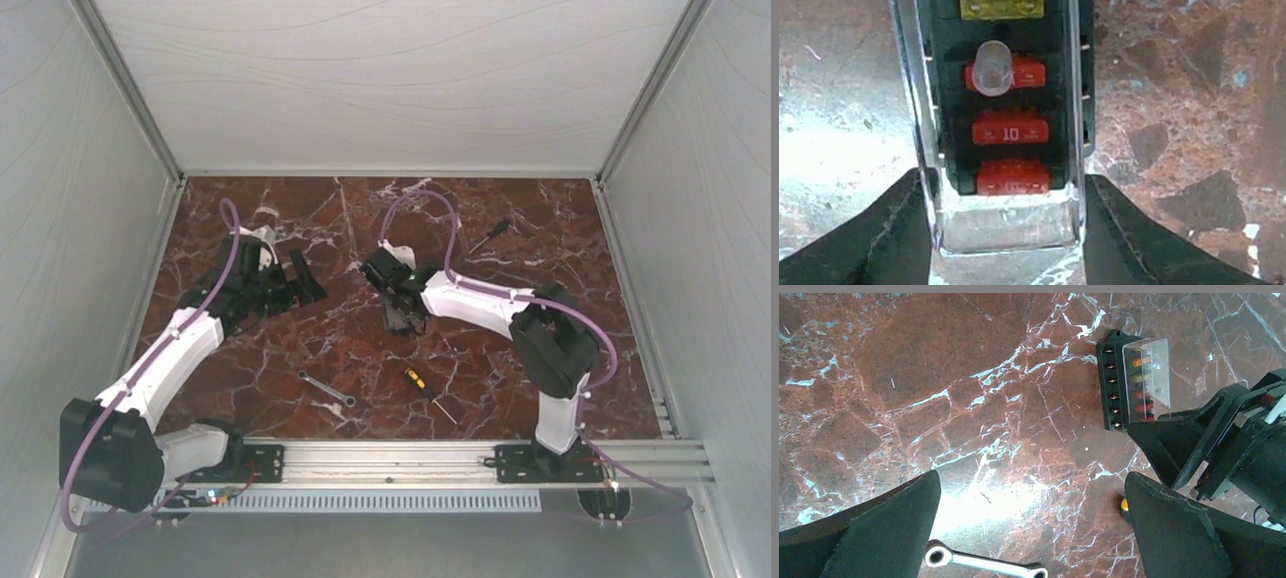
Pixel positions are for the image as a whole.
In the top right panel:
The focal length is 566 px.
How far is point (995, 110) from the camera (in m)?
0.144
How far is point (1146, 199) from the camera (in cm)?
19.1
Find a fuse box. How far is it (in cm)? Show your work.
Pixel: (1011, 135)
Edge pixels: (894, 18), (1092, 18)
Apparent size = 1092 - 894 = 198 px
True size ≈ 4.8 cm
Depth = focal length * true size / apparent size = 566 * 4.8 / 198 = 13.7 cm
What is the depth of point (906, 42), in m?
0.137
